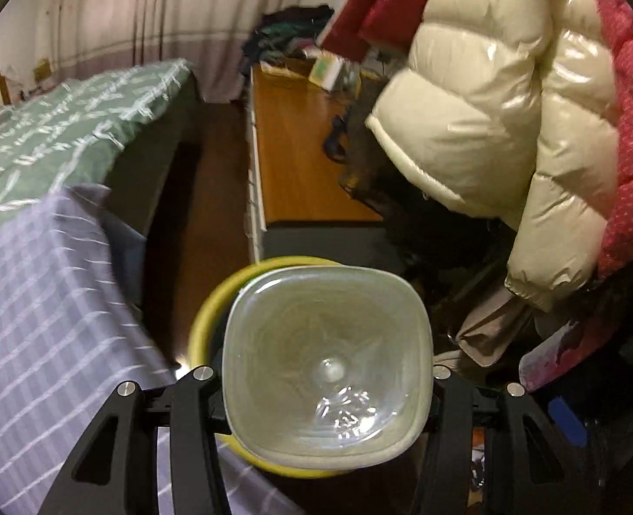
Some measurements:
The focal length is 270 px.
- Could you estimate how far the spot at (201, 221) is from the camera?
(A) 103.9 inches
(B) 51.3 inches
- B
- Could you estimate how far the spot at (421, 216) is from the camera?
(A) 14.0 inches
(B) 24.2 inches
- A
- Could you estimate how far the spot at (383, 412) is from the camera?
(A) 5.5 inches
(B) 11.1 inches
(C) 2.7 inches
- C
